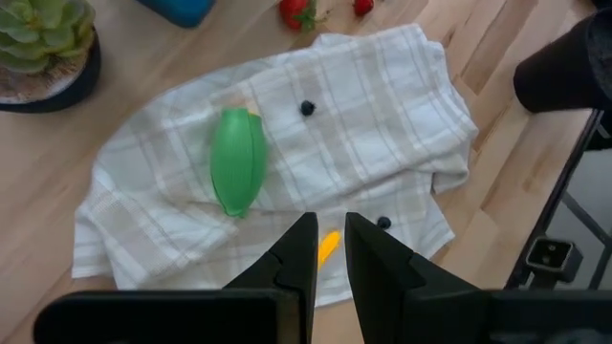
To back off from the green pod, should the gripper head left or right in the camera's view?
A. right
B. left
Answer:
A. right
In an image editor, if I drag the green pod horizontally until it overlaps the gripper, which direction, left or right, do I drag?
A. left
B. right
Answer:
B. right
